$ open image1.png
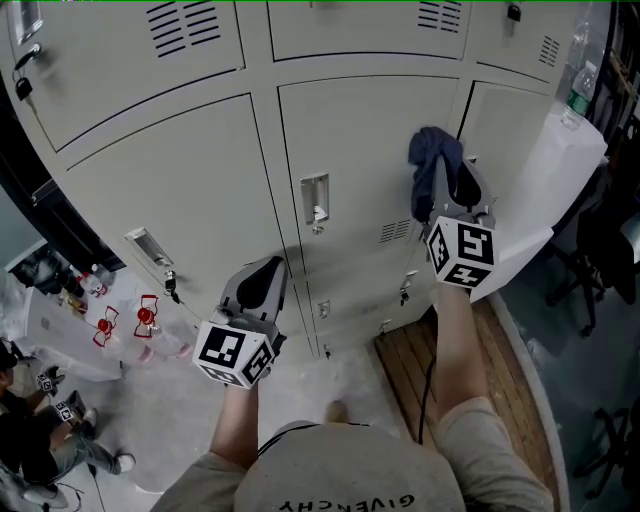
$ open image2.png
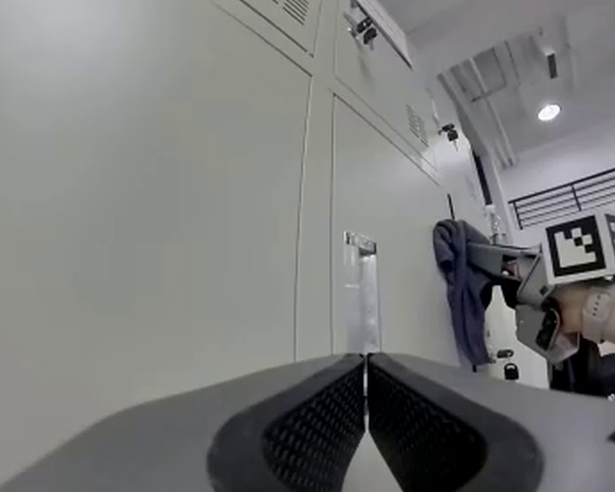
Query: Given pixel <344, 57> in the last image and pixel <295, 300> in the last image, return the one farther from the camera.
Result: Pixel <344, 57> in the last image.
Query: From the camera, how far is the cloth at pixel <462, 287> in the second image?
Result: About 31.4 centimeters.
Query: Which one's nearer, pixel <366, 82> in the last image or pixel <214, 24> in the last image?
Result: Pixel <214, 24> in the last image.
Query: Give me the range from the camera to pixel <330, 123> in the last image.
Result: About 23.4 centimeters.
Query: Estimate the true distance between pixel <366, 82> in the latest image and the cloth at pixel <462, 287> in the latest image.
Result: About 30.3 centimeters.
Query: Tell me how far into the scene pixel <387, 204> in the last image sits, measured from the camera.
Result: About 27.2 centimeters.
